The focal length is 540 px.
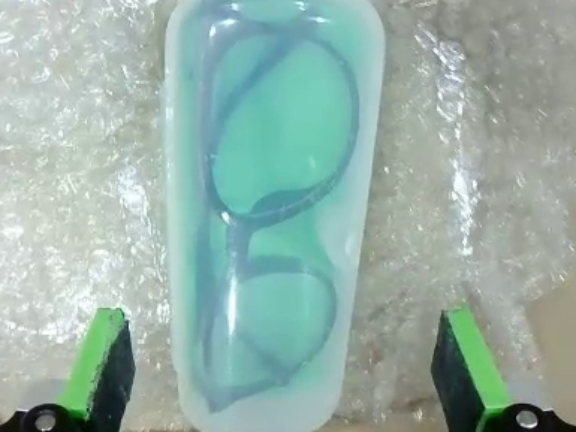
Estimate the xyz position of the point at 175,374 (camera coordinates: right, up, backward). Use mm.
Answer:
(-47, -66, -216)

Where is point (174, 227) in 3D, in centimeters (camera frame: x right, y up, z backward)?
(-3.6, -0.4, -16.8)

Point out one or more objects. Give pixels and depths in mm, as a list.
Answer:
- green case (271, 195): 162 mm

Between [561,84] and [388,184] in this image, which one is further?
[388,184]

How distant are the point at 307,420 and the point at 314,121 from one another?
0.11 m

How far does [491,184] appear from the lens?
17.3 cm

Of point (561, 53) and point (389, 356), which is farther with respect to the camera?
point (389, 356)

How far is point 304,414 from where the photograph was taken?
19.7 cm

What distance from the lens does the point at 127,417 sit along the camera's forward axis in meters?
0.23

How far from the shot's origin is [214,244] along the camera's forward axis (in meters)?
0.17

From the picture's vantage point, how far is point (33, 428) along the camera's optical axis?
91 mm

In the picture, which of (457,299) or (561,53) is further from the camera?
(457,299)

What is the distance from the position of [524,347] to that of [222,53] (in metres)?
0.14

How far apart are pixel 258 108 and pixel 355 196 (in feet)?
0.14

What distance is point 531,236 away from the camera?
15.9 centimetres

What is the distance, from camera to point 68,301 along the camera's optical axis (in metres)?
0.20

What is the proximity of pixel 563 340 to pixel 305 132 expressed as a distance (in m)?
0.10

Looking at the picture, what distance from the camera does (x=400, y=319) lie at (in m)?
0.21
